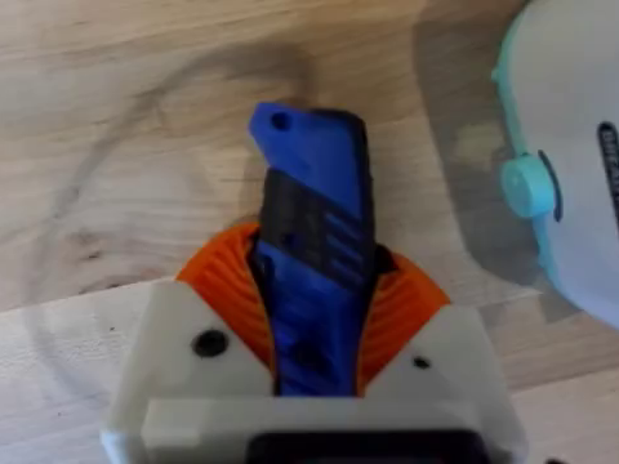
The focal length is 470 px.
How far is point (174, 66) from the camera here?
190mm

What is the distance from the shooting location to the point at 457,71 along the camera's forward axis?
19.8 cm

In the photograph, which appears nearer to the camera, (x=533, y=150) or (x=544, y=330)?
(x=533, y=150)

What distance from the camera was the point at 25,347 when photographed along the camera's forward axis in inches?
8.07

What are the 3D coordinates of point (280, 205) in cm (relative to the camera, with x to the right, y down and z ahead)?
(-1.1, -1.0, 18.3)

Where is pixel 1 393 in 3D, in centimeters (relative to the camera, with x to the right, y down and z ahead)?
(-13.4, 7.1, 20.7)

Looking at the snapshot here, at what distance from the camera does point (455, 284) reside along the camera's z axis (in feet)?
0.700

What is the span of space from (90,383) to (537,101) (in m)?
0.212

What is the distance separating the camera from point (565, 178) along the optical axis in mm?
157

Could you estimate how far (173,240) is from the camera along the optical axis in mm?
202

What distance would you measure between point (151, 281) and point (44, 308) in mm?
47

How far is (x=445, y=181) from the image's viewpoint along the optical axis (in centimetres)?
20.5

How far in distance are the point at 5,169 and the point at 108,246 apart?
0.167ft

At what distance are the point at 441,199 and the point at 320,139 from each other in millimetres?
63

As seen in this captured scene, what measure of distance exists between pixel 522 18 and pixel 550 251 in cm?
8.9

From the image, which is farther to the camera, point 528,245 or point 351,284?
point 528,245

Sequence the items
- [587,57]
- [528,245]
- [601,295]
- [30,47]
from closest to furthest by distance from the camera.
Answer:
[587,57] → [601,295] → [30,47] → [528,245]

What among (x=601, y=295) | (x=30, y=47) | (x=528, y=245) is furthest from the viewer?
(x=528, y=245)

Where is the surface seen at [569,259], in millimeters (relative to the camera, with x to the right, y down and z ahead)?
(96, 10, 173)

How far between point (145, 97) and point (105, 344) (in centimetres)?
10.8

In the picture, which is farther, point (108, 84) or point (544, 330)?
point (544, 330)

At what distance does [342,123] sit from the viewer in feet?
0.602

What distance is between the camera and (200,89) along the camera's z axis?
0.632 ft
